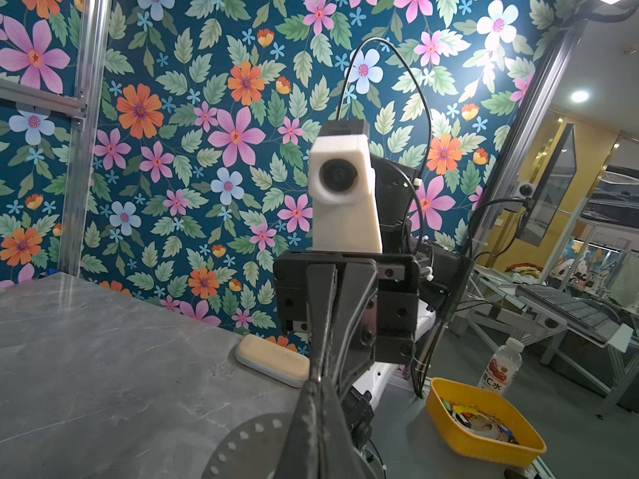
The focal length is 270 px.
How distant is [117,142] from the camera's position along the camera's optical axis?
69.3 cm

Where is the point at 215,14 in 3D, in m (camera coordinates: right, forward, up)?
(-0.240, 0.622, 0.483)

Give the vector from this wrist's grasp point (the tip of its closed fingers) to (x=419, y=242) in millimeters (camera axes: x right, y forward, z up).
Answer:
(120, 226, 48)

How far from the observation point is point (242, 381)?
1.878 feet

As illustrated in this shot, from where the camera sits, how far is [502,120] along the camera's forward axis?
0.627m

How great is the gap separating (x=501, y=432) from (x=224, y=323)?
0.772 meters

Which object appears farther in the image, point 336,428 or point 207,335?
point 207,335

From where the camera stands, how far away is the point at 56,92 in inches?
23.79

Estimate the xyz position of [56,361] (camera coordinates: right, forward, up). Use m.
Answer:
(-0.470, 0.475, -0.205)

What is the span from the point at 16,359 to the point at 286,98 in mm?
700

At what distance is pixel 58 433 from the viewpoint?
380mm

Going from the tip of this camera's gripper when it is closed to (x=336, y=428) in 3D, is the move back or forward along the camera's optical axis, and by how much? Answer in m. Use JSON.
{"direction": "back", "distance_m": 0.025}

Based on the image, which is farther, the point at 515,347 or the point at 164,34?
the point at 515,347

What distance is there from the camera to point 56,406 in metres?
0.410

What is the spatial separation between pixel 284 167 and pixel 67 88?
1.717 ft

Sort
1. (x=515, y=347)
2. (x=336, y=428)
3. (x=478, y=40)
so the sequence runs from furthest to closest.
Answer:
(x=515, y=347) > (x=478, y=40) > (x=336, y=428)

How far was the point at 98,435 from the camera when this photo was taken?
1.294 feet

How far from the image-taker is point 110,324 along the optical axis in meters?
0.595

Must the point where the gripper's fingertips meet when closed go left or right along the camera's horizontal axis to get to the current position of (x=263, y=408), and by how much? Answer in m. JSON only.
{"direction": "left", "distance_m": 0.111}

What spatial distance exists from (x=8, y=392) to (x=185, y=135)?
21.98 inches

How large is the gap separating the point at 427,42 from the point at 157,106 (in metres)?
0.657

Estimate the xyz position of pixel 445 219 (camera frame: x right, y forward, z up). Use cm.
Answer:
(32.3, 68.8, 4.7)

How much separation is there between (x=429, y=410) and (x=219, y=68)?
3.026 feet

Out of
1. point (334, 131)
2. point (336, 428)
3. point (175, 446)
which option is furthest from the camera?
point (175, 446)

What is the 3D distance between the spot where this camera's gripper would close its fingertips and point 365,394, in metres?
0.372

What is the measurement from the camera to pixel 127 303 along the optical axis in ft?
2.210

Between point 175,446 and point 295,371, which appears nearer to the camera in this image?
point 175,446
